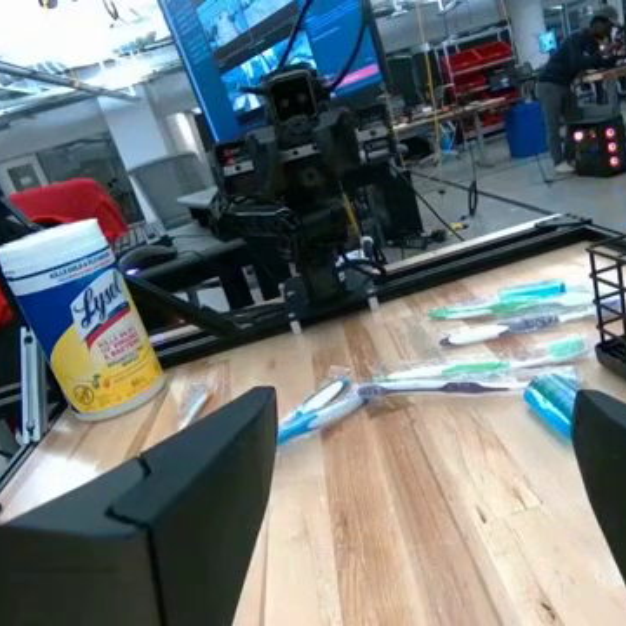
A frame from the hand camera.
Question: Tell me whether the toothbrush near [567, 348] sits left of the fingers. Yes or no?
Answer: No.

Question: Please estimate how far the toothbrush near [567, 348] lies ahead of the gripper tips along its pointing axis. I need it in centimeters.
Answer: 36.6 centimeters.

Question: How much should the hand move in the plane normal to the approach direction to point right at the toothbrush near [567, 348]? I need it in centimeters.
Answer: Right by 16.3 centimeters; down by 15.0 centimeters.

